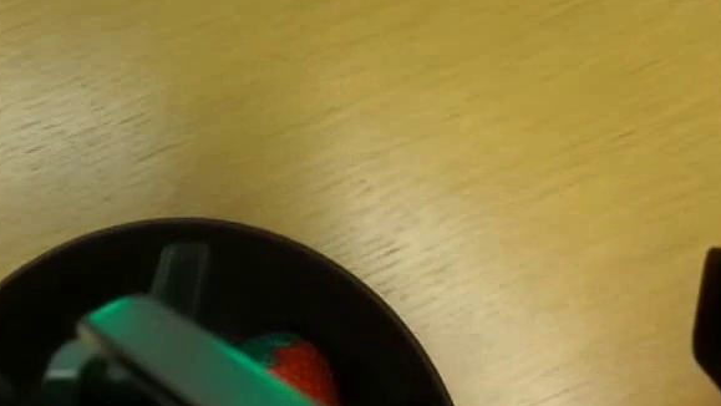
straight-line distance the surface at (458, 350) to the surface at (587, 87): 4.4 in
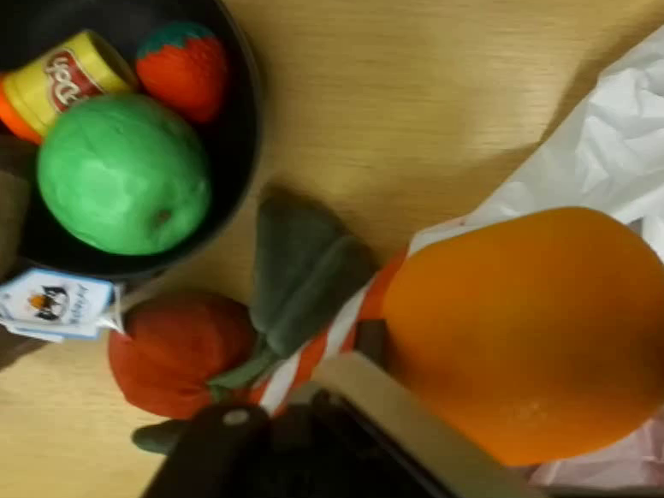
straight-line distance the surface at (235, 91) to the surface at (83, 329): 6.0 in
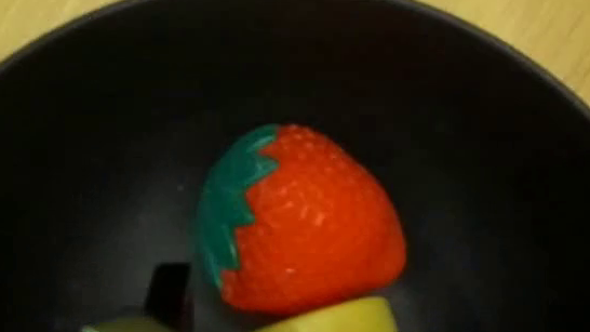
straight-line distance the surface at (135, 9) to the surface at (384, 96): 2.5 in
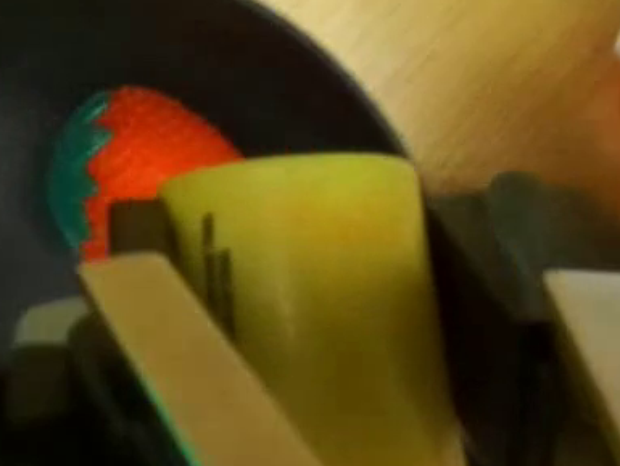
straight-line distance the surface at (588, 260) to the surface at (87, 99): 5.1 in
